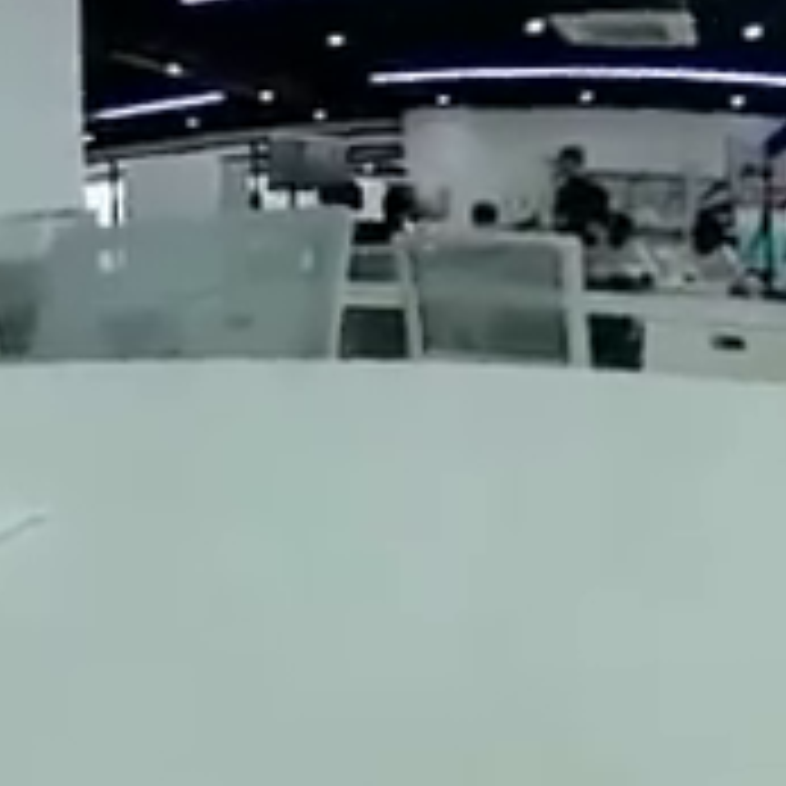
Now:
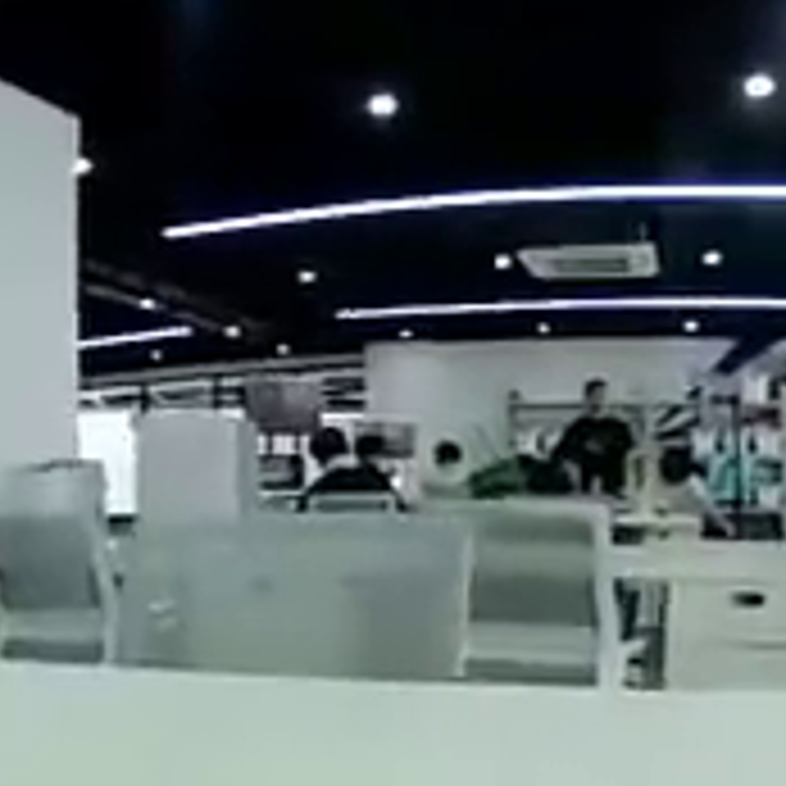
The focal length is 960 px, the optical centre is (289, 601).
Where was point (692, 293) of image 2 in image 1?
[735, 67]
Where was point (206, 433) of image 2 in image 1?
[195, 172]
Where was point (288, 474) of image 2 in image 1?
hidden
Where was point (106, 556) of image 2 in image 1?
[95, 296]
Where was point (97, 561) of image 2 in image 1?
[87, 302]
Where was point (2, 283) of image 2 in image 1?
[1, 50]
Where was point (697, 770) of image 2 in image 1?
[494, 406]
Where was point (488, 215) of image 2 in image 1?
out of view
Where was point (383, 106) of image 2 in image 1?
out of view
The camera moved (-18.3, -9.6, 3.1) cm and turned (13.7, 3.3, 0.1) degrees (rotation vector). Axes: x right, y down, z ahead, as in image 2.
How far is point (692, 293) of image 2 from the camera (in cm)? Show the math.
Match in image 1: (735, 67)
Lens distortion: too large to triangulate
Estimated depth ~ 513.3 cm
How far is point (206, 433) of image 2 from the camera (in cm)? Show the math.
Match in image 1: (195, 172)
Lens distortion: too large to triangulate
Estimated depth ~ 257.4 cm
